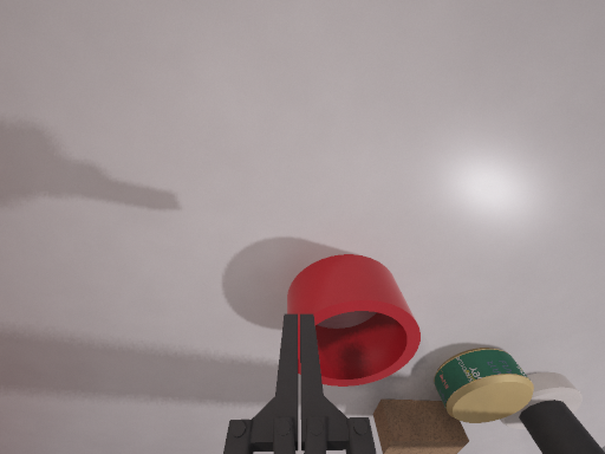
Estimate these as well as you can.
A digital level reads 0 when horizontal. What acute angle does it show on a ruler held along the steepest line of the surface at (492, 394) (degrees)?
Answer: 0
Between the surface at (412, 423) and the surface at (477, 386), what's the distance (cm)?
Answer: 9.5
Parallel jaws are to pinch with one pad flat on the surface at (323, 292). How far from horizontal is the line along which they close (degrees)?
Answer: 0
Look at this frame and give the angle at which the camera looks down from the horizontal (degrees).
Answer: 60
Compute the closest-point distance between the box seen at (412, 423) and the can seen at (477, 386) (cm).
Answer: 2.1
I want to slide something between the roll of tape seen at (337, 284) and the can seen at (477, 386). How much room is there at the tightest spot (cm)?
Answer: 10.1
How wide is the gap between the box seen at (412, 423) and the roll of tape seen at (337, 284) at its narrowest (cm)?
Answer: 12.7
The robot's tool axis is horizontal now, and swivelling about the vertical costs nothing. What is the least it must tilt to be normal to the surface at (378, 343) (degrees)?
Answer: 0
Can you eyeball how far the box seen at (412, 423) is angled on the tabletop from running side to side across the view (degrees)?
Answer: 9
